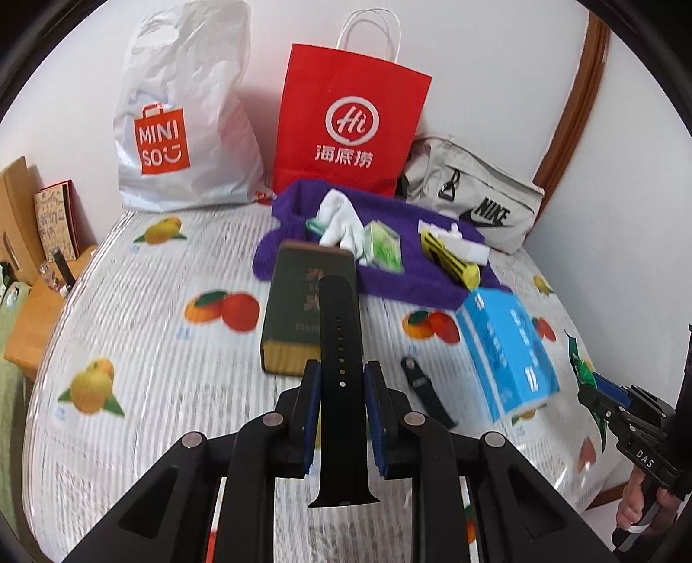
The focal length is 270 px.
Could you check which is nearer to the camera, the spot at (280, 249) or the spot at (198, 200)?
a) the spot at (198, 200) b) the spot at (280, 249)
=> b) the spot at (280, 249)
Measure the spot at (548, 196) to the spot at (280, 249), straight line.
a) 794 mm b) 1582 mm
=> a) 794 mm
Estimate the camera's range to the spot at (289, 121).
a) 338 mm b) 170 mm
=> a) 338 mm
Estimate the true distance between the spot at (319, 153) and the spot at (198, 200).
a) 208 mm b) 112 mm c) 61 mm
=> a) 208 mm
What depth would a depth sensor at the camera report for the spot at (319, 153)?
a) 389 mm b) 551 mm
=> a) 389 mm
